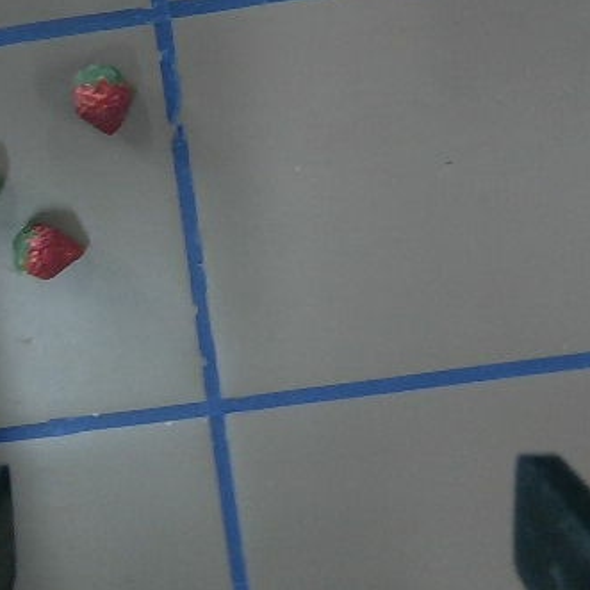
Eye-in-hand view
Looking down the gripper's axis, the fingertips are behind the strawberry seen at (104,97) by 11.4 inches.
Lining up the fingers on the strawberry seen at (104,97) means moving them 2.5 inches to the left and 2.8 inches up.
